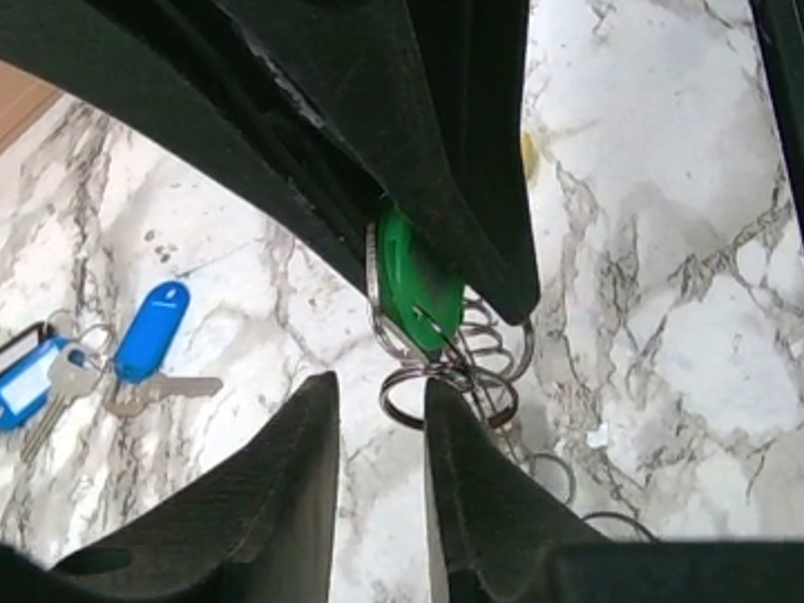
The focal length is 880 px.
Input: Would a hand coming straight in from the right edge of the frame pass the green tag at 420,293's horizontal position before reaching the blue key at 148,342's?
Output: Yes.
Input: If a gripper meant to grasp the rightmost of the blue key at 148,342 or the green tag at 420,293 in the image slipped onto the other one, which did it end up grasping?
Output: The blue key.
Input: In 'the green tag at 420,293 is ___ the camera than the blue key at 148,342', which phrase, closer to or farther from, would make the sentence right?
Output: Closer to.
